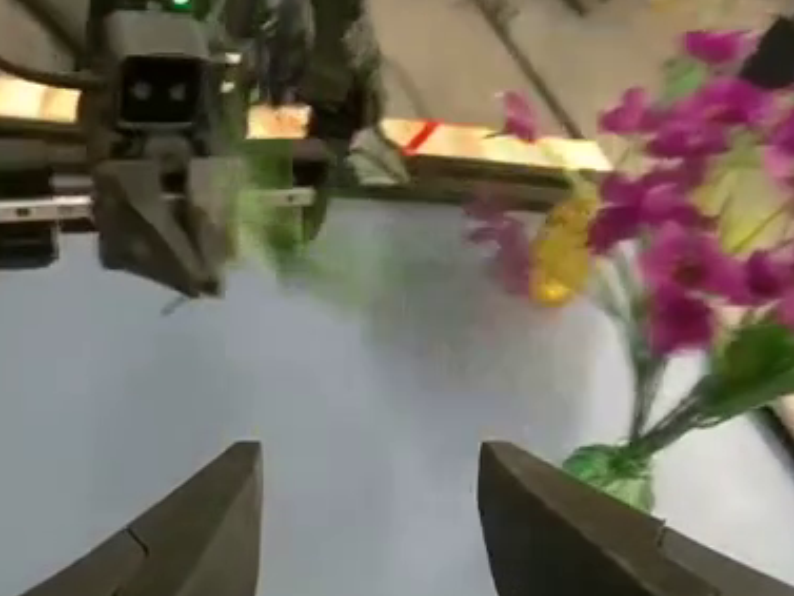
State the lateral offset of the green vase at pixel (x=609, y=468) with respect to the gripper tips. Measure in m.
0.179 m right.
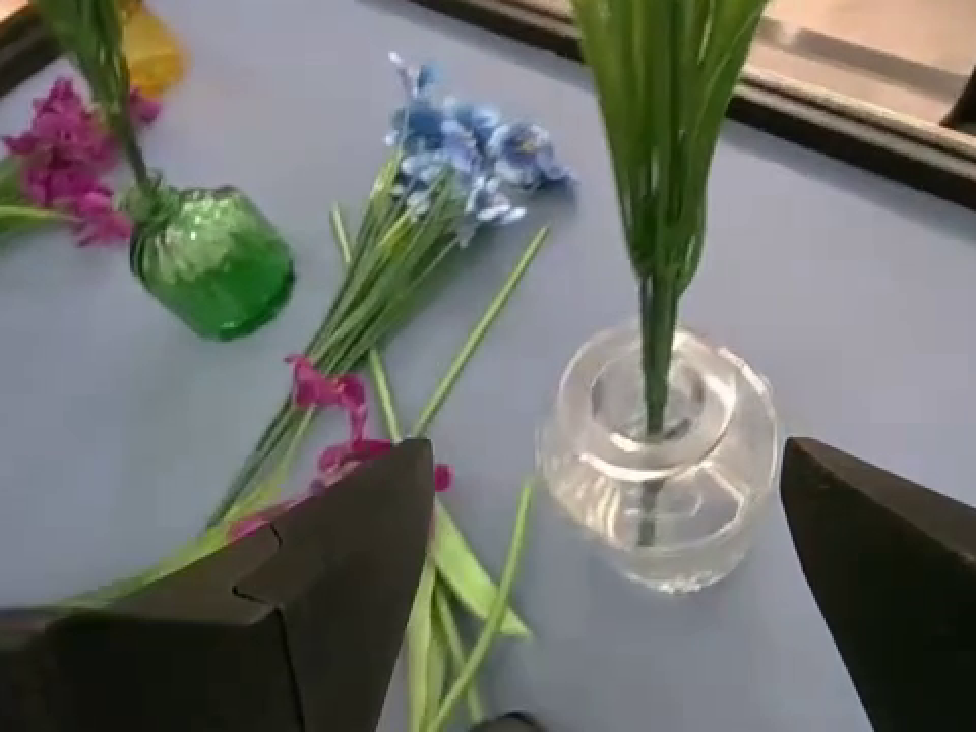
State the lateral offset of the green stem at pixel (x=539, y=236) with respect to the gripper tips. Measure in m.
0.022 m left.
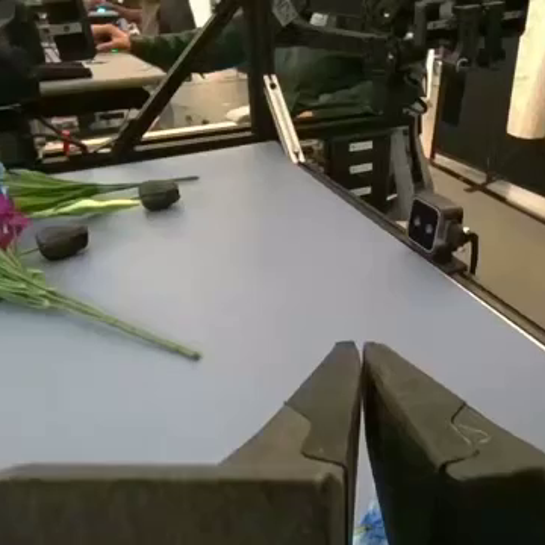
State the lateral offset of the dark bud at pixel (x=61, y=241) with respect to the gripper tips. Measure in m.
0.251 m left.
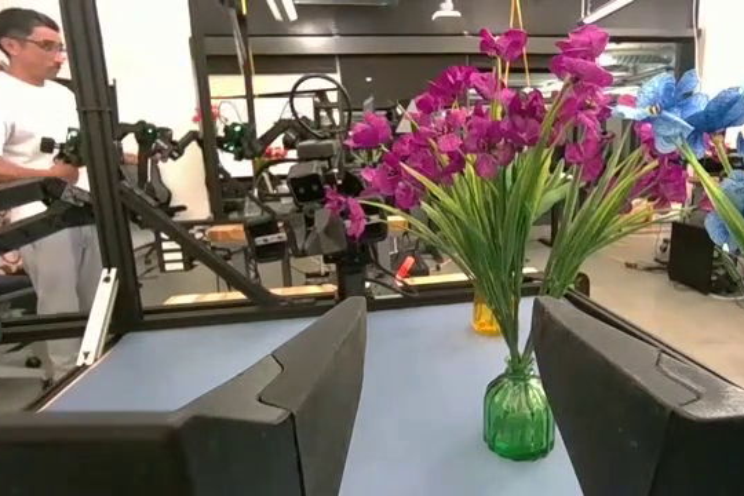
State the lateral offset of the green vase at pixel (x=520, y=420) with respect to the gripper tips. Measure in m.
0.075 m right.
